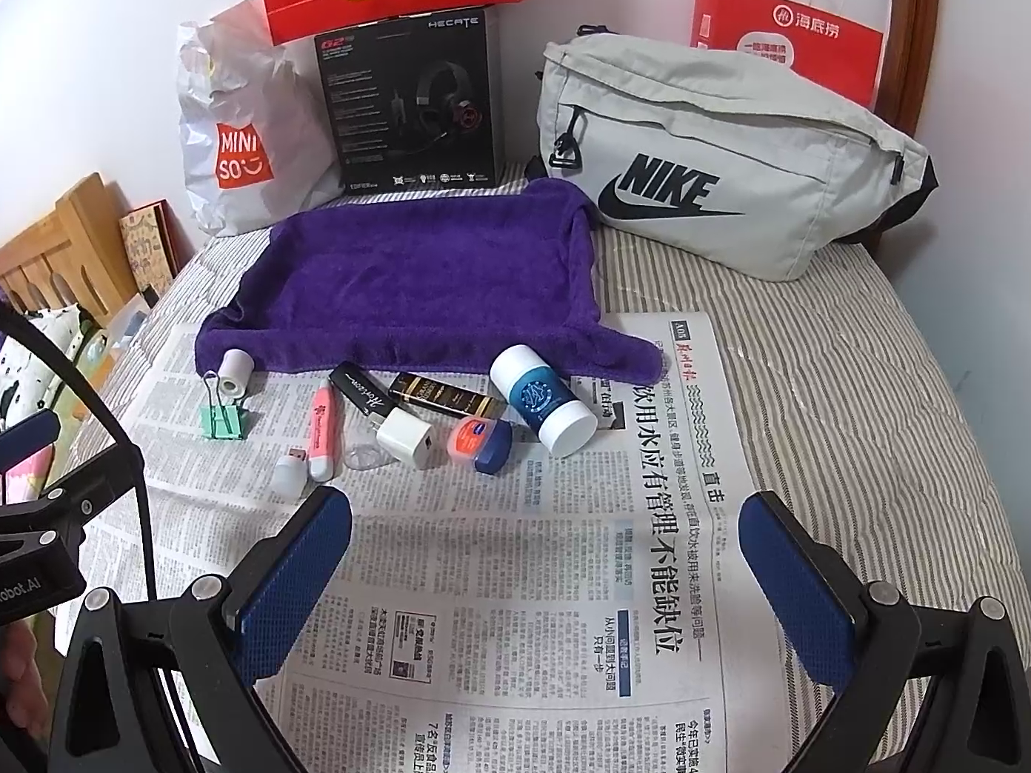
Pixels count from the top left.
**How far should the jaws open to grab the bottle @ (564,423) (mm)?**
Approximately 33 mm.

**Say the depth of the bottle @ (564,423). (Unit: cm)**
About 26.6 cm.

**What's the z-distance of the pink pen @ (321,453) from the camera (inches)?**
That's 10.8 in.

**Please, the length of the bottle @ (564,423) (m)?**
It's about 0.080 m long.

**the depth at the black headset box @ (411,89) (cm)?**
44.5 cm or so.

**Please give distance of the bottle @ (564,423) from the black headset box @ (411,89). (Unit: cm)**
Straight line: 42.9 cm.

